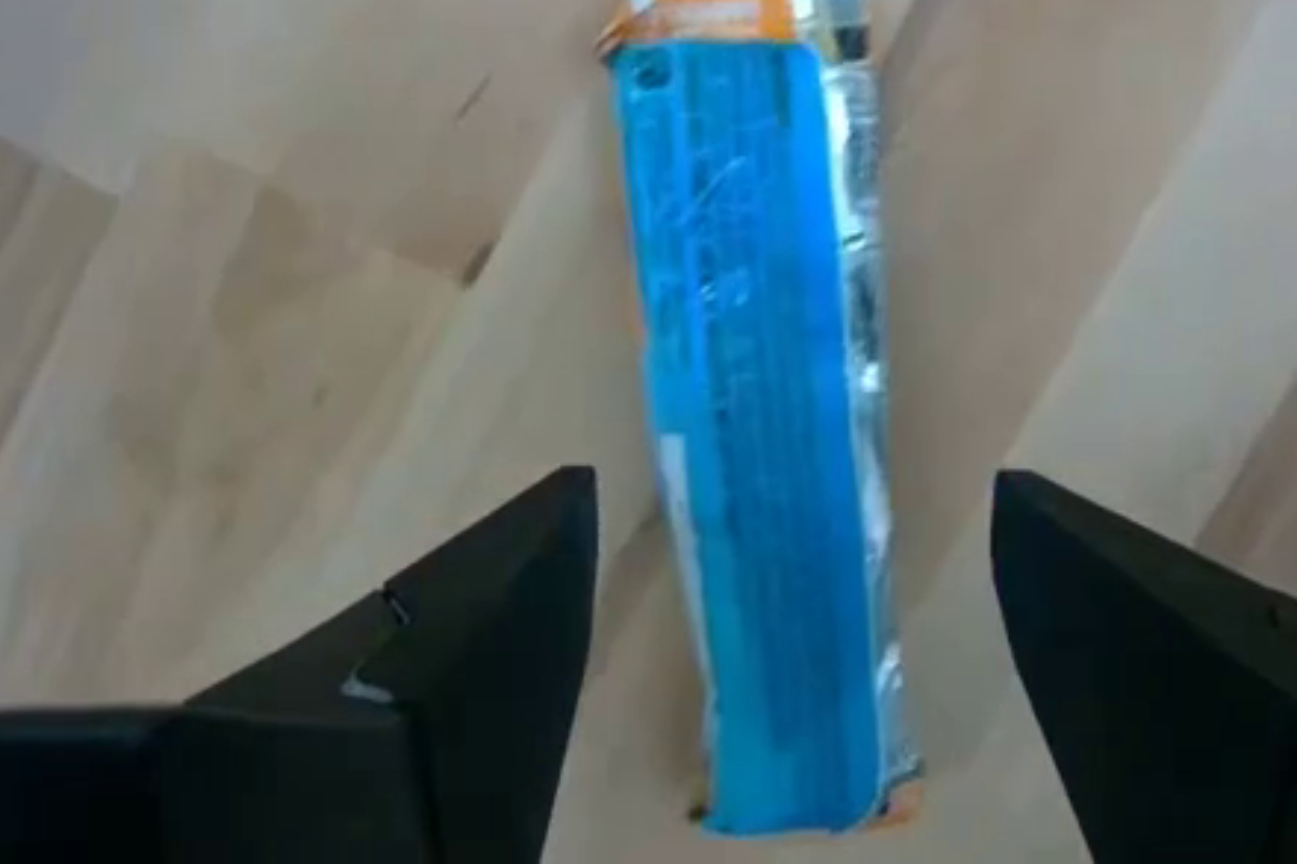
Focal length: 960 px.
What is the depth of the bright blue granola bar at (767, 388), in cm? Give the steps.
True size ≈ 3.1 cm
Edge pixels: (649, 398), (885, 380)
Size in pixels = sqrt((885 - 649)^2 + (398 - 380)^2) = 237 px
Depth = focal length * true size / size in pixels = 960 * 3.1 / 237 = 12.6 cm
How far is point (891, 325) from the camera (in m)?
0.15
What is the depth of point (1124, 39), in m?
0.14
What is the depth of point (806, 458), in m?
0.12
